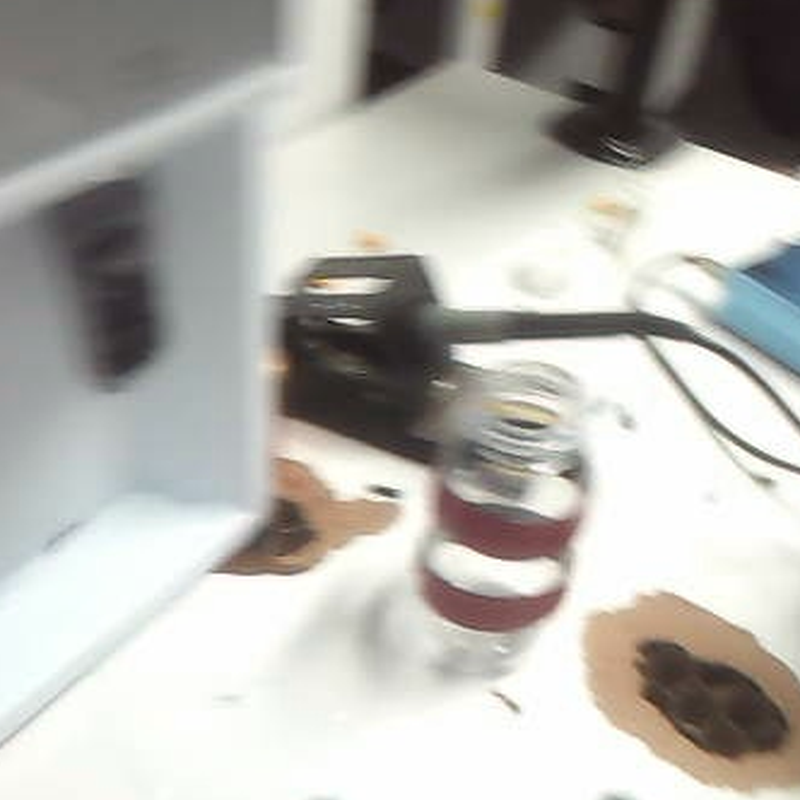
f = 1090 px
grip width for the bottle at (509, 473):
5.4 cm
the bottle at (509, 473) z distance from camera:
39.2 cm
